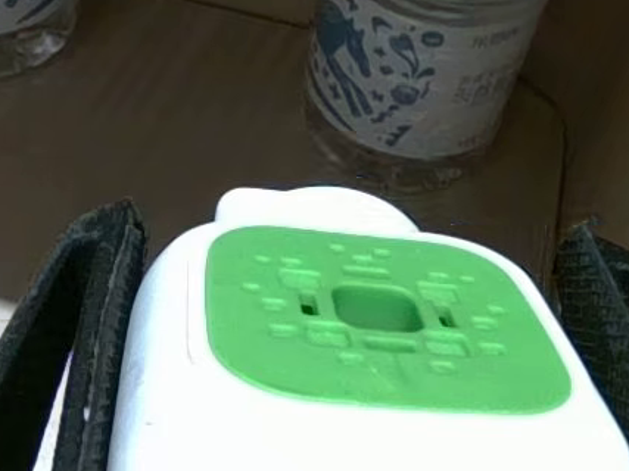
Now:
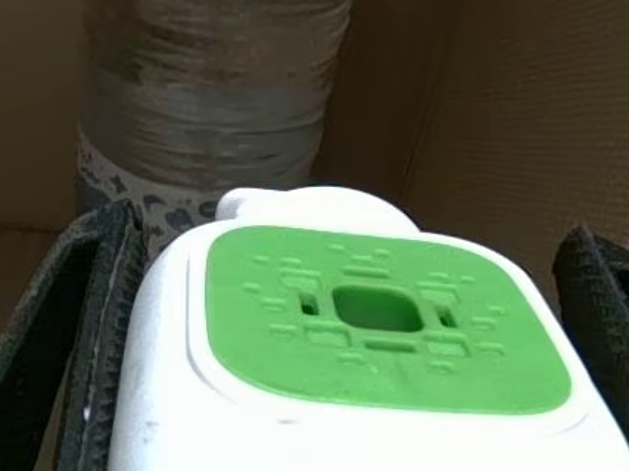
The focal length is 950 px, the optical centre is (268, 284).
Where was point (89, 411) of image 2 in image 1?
on the gripper
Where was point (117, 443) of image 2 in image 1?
on the gripper
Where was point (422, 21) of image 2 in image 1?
out of view
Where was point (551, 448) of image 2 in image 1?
on the gripper
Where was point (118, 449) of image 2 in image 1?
on the gripper
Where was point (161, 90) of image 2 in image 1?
out of view
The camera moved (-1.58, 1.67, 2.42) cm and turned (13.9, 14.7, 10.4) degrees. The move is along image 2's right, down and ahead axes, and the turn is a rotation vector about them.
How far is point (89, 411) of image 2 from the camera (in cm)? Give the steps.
In image 1: it moves with the camera, so can't triangulate
Depth ≈ 8.2 cm
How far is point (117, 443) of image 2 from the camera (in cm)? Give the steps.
In image 1: it moves with the camera, so can't triangulate
Depth ≈ 7.8 cm
